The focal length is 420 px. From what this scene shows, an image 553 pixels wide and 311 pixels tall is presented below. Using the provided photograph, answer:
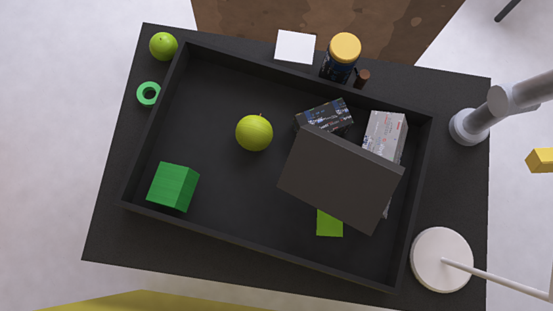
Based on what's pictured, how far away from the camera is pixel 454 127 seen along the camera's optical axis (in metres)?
0.984

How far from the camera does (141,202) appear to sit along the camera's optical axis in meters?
0.928

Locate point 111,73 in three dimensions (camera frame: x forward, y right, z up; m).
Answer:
(1.677, -0.657, 0.324)

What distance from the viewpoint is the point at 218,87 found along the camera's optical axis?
3.305ft

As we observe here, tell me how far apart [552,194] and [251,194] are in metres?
1.327

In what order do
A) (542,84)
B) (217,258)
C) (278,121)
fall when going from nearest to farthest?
(542,84) < (217,258) < (278,121)

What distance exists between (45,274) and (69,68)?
787 mm

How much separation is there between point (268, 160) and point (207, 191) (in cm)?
15.4

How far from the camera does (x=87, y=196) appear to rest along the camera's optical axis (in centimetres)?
154.9

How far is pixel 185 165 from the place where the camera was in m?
0.955

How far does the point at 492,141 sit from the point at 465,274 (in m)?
0.955

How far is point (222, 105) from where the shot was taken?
0.996 m

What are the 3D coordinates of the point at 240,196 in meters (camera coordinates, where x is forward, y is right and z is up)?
(0.944, -0.082, -0.091)

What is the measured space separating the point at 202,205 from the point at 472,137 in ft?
2.077

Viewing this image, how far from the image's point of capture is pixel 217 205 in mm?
936

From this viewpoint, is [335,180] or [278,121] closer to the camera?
[335,180]

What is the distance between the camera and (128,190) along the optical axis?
883mm

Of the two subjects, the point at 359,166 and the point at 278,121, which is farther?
the point at 278,121

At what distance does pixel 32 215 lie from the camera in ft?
4.988

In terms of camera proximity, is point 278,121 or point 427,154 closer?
point 427,154

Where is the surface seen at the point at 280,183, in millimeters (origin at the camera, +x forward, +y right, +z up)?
(854, 7, -57)

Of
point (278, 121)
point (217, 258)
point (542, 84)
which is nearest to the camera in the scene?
point (542, 84)

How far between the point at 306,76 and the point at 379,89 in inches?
7.94
